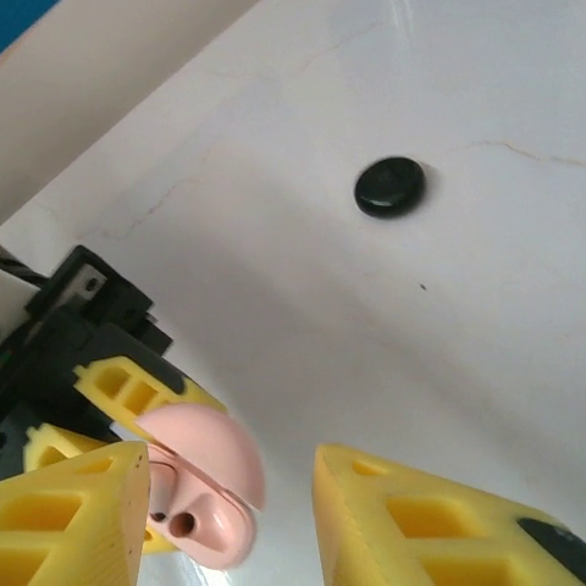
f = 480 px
Counting pixel columns from the left edge, does the pale pink rounded charging case near x=204, y=457 come after the middle column?
A: no B: yes
A
After a horizontal flip of this photo, the gripper would be on which side of the black disc: right or left?
A: left B: right
B
Would an arrow drawn from the gripper pointing away from the black disc aim to the right or left?
A: left B: right
A
